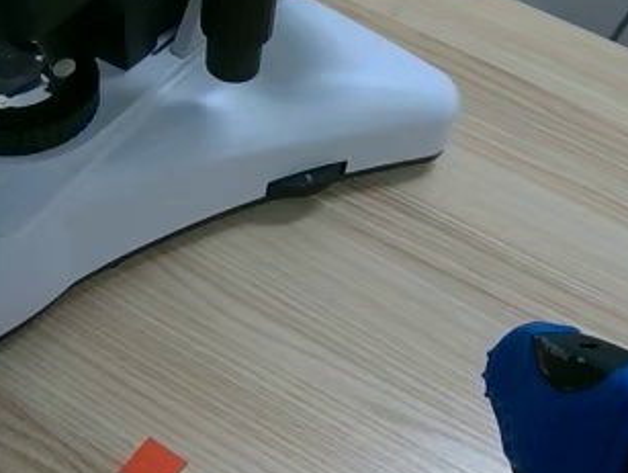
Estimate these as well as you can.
Relative to the point at 35,5, how far back does the point at 101,334 sit? Reply in plain English.
Relative to the camera, the point at 101,334 is deeper than the point at 35,5 by 152 mm.
How far back from the lens is the point at 160,441? Reply in plain English.
From the lens, the point at 160,441 is about 310 mm away.
I'd like to know the distance between the point at 203,457 and the point at 60,328. Reply in plain English.
The segment joining the point at 203,457 and the point at 60,328 has a length of 86 mm.
Give me the depth of the point at 203,457. Reply in plain English.
The distance from the camera to the point at 203,457 is 309 mm.
Work out how far the point at 101,334 is from the point at 144,224. Reply in plain English.
The point at 101,334 and the point at 144,224 sit about 51 mm from each other.
